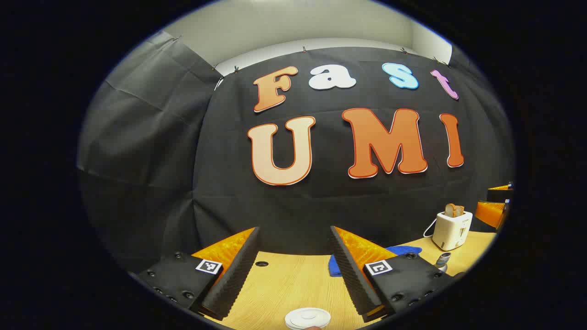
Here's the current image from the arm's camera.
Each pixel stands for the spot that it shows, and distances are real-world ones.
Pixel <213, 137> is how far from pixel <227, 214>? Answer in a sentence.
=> Taking depth into account, pixel <227, 214> and pixel <213, 137> are 45.4 cm apart.
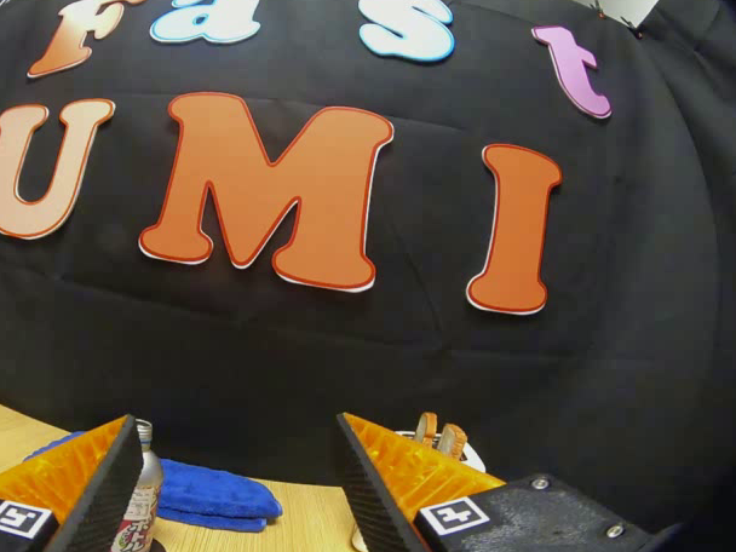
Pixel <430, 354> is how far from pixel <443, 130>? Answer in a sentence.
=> Taking depth into account, pixel <443, 130> and pixel <430, 354> are 38.7 cm apart.
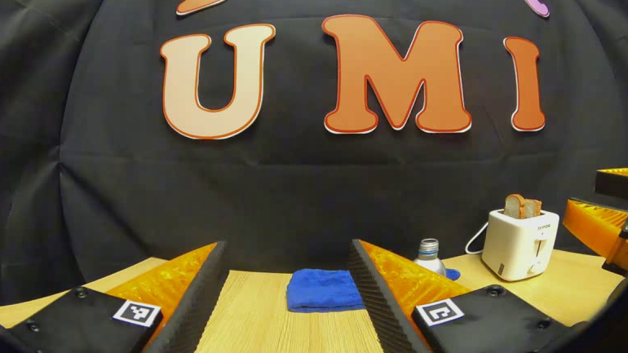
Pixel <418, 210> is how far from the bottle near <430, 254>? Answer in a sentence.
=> Taking depth into account, the bottle near <430, 254> and pixel <418, 210> are 29.1 cm apart.
